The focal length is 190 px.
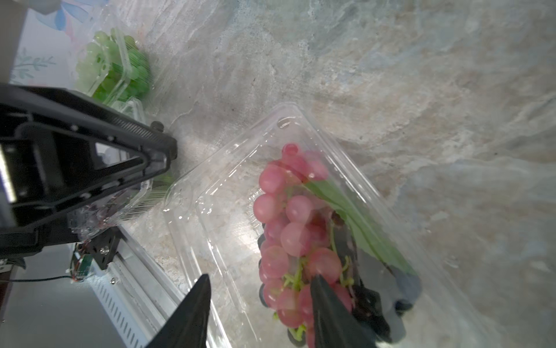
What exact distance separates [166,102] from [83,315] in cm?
41.9

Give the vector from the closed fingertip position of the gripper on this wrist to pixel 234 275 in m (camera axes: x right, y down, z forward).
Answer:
(-0.041, 0.068, 0.149)

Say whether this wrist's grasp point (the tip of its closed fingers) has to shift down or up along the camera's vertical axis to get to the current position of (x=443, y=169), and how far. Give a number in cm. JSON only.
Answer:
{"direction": "up", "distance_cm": 5.4}

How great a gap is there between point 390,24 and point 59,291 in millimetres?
737

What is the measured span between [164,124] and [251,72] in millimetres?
176

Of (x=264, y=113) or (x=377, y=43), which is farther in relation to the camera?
(x=264, y=113)

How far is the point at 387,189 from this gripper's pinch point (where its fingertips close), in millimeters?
143

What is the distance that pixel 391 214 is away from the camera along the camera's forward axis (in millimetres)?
176

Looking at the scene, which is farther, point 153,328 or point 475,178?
point 153,328

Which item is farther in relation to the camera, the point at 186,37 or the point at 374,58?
the point at 186,37

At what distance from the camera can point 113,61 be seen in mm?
290

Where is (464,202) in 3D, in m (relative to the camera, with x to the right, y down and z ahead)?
(0.159, 0.021, 0.157)

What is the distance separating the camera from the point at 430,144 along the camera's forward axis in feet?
0.55

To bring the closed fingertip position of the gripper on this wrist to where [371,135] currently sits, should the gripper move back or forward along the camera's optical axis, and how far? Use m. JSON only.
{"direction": "forward", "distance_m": 0.090}

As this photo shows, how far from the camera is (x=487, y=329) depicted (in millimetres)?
146

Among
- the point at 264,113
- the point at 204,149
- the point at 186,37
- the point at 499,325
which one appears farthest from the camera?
the point at 186,37

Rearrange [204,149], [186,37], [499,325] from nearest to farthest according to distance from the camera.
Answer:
[499,325]
[204,149]
[186,37]

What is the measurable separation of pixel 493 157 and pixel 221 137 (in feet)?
0.87

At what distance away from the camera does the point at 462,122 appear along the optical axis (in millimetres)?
160

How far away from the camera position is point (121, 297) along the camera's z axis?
0.34 meters

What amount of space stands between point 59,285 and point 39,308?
4.20 inches

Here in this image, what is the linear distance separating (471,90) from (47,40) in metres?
0.80

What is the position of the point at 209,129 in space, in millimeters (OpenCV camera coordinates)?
(-82, -58, 278)

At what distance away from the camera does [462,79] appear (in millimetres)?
160

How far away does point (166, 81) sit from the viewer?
33.7cm

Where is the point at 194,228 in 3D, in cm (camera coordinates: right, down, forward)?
(-10.4, 7.2, 28.1)

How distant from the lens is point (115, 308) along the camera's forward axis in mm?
343
